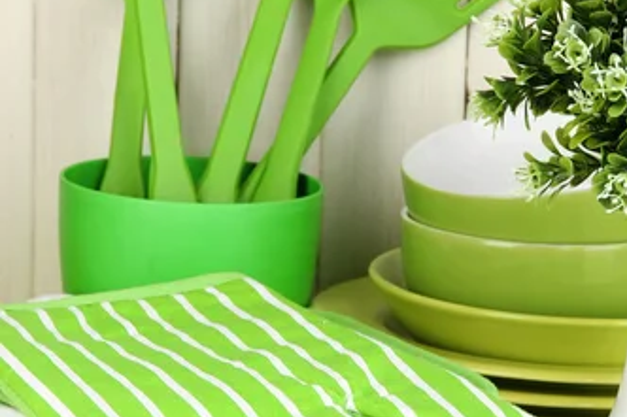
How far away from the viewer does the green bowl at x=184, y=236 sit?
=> 118.1 cm
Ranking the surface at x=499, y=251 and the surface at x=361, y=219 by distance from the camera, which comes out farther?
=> the surface at x=361, y=219
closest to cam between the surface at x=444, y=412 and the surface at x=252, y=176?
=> the surface at x=444, y=412
